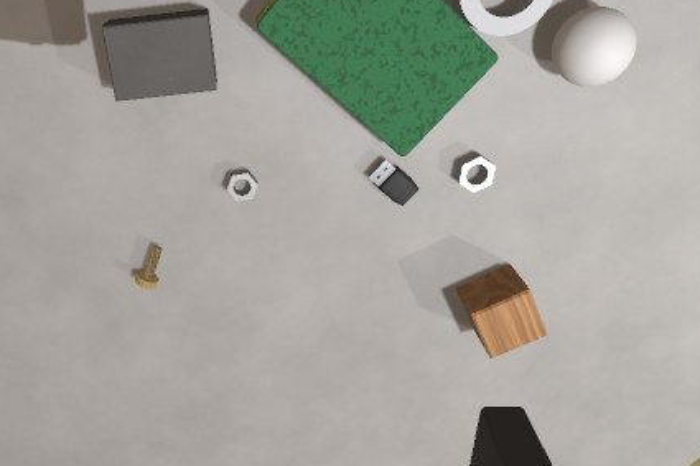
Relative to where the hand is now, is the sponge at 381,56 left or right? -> My answer: right.
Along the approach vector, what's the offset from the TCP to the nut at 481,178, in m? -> Close to 0.302 meters.
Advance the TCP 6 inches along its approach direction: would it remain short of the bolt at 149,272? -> Yes.
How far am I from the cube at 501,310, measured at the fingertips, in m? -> Roughly 0.337 meters.
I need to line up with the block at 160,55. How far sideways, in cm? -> Around 4.3 centimeters left.
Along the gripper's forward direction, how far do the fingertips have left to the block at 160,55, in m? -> 0.272 meters along the approach axis.
